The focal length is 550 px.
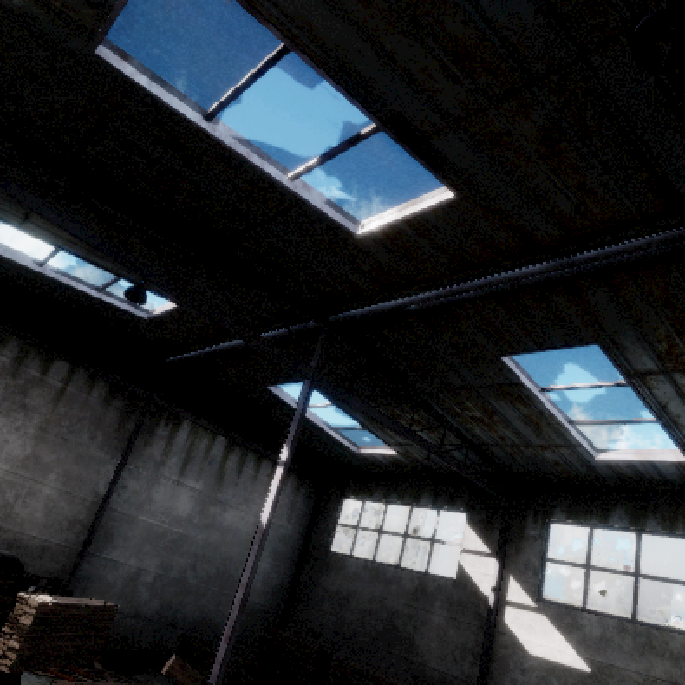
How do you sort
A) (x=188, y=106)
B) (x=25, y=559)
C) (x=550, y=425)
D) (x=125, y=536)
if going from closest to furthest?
(x=188, y=106)
(x=550, y=425)
(x=25, y=559)
(x=125, y=536)

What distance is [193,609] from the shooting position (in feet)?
57.4

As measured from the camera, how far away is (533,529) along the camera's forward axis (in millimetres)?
15277

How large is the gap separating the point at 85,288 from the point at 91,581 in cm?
852

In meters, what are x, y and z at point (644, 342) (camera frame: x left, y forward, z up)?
(-4.91, 9.47, -0.02)

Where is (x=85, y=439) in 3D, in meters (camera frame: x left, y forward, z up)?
(7.65, 15.92, -2.90)

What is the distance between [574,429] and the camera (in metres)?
12.9

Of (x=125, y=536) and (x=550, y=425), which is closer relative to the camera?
(x=550, y=425)

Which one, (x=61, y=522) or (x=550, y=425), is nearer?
(x=550, y=425)

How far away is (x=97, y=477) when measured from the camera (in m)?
16.0

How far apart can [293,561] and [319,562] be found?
109 cm

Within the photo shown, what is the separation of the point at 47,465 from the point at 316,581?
10028 millimetres

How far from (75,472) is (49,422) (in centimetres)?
165

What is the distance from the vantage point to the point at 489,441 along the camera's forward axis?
14754 mm

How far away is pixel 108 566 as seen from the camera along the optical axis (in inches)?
625

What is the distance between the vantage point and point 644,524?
13.5 metres

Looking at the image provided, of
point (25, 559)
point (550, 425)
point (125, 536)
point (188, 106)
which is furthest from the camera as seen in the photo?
point (125, 536)

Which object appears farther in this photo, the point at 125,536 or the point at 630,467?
the point at 125,536

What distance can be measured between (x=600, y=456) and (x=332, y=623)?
10462mm

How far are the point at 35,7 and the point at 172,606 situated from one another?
16.5 meters

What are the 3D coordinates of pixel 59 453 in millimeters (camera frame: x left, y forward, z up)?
(8159, 15384, -3209)

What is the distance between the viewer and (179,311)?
13631 millimetres

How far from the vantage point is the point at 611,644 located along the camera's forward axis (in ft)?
42.0
